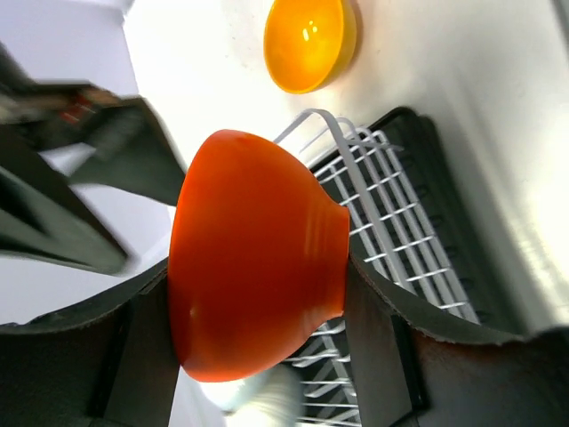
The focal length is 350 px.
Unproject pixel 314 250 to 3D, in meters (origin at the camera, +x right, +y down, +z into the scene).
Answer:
(0.011, 0.012, 0.123)

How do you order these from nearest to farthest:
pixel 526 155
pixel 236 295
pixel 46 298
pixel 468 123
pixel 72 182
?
pixel 236 295 → pixel 72 182 → pixel 526 155 → pixel 468 123 → pixel 46 298

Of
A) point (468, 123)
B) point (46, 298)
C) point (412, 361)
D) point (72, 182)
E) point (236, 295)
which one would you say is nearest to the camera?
point (412, 361)

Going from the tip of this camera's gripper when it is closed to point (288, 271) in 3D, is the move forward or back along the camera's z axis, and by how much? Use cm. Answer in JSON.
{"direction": "back", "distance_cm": 3.2}

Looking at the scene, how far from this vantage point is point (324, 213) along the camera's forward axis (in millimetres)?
131

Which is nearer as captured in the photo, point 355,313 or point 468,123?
point 355,313

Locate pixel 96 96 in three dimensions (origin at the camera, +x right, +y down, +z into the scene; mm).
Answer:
(-108, -69, 199)

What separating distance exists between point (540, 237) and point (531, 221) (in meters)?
0.015

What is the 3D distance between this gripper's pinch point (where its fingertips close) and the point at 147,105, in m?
0.154

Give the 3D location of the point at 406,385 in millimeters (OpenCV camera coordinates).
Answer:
(25, 34, 70)

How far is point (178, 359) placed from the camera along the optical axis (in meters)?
0.118

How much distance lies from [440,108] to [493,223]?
115 mm

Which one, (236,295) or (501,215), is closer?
(236,295)

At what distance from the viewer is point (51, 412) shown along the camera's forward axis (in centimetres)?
6.1

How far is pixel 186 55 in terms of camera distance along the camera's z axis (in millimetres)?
614

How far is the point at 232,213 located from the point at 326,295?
4.7cm

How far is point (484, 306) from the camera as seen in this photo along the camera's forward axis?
0.909 ft

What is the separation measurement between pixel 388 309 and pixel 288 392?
1.277 ft

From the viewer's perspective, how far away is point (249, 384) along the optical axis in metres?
0.410

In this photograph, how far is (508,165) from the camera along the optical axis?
0.942 ft

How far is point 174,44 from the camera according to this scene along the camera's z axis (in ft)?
2.091

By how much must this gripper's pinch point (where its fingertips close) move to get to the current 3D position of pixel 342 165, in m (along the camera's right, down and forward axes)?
(0.065, -0.067, 0.198)

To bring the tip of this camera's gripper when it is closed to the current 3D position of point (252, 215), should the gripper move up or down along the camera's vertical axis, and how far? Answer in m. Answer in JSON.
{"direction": "up", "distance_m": 0.018}

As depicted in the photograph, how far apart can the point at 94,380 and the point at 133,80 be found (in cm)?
84.1

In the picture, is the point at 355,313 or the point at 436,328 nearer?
the point at 436,328

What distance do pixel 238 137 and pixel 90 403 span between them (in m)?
0.093

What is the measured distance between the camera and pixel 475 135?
0.992ft
